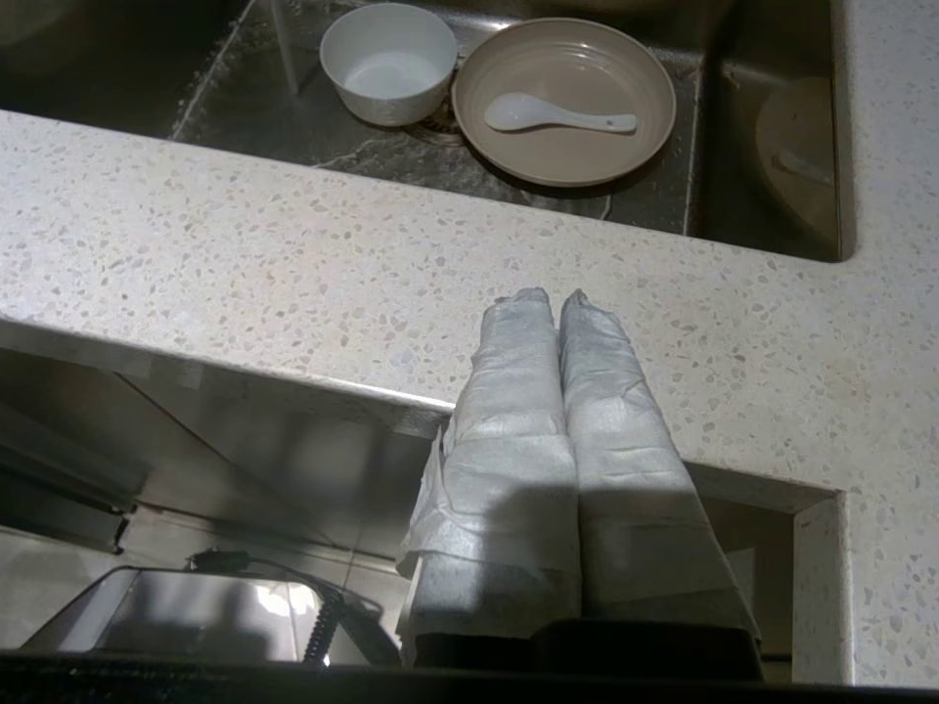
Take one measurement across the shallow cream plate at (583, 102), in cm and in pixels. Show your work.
Actual size ≈ 18.3 cm
Endpoints: (452, 102), (675, 102)
Apparent size = 675 - 452 = 223 px
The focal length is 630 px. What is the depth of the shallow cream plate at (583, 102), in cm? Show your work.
Distance from the camera = focal length · actual size / apparent size = 630 · 18.3 / 223 = 51.7 cm
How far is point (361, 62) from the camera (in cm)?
55.0
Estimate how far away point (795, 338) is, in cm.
21.1
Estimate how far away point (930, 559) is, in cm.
18.5
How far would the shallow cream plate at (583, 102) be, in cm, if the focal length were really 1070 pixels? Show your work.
Distance from the camera = focal length · actual size / apparent size = 1070 · 18.3 / 223 = 87.8 cm
